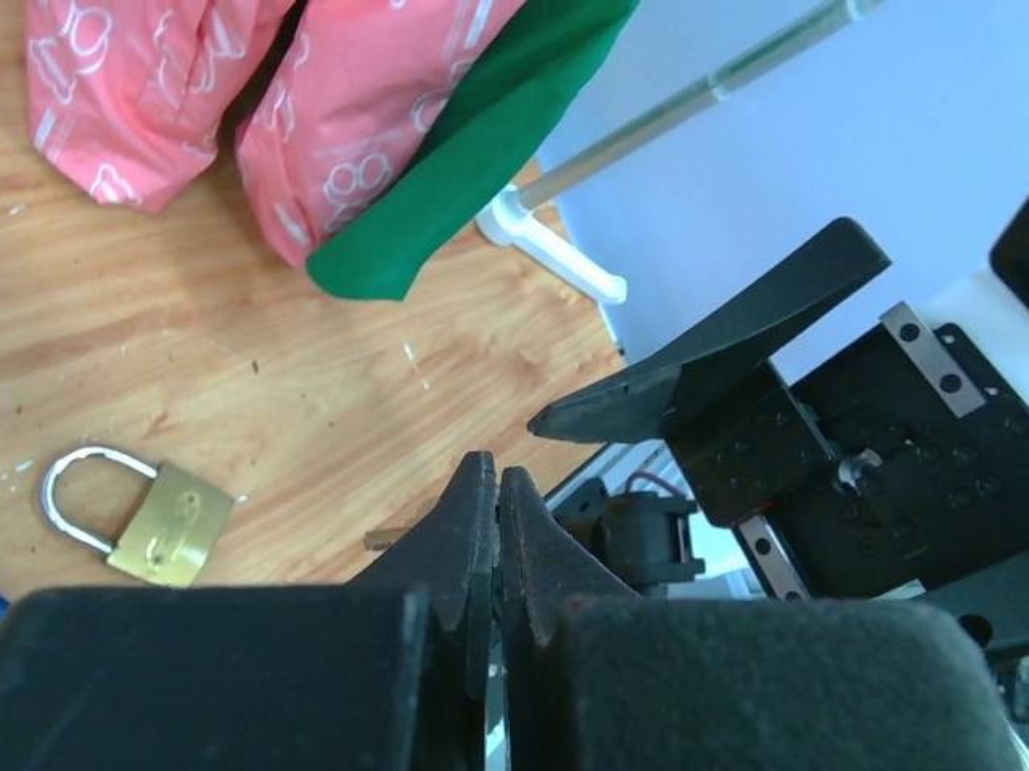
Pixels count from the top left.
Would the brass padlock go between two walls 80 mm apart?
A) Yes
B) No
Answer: A
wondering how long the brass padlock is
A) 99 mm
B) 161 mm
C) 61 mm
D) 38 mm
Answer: A
